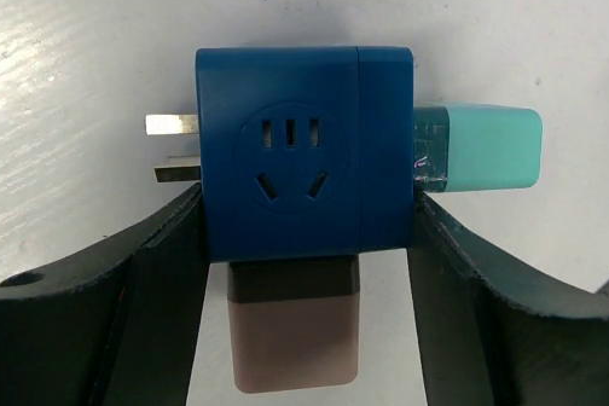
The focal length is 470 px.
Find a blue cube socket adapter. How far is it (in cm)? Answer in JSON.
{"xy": [318, 145], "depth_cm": 13.1}
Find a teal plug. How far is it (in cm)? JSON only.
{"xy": [471, 148], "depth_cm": 15.6}
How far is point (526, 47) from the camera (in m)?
0.236
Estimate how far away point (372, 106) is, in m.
0.134
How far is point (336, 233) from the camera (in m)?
0.135
